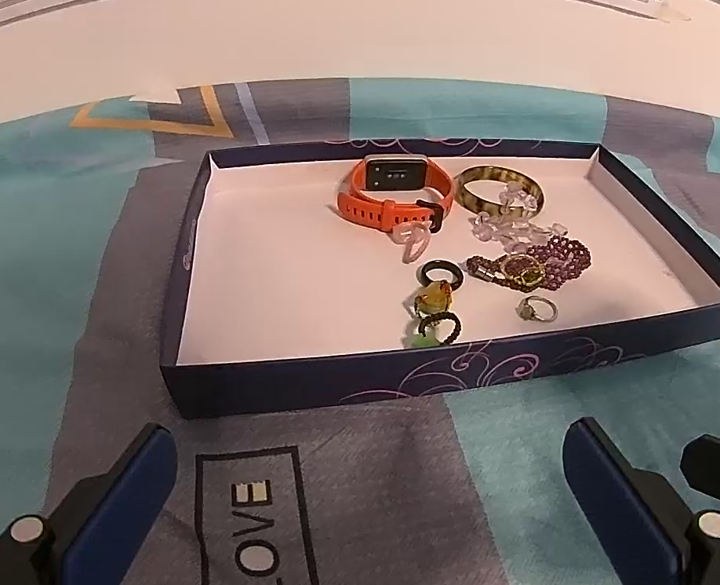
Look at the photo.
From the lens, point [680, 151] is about 0.443 m away.
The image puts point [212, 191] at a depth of 0.307 m.
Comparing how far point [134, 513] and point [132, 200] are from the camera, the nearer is point [134, 513].
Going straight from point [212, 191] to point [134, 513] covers 0.256 m.
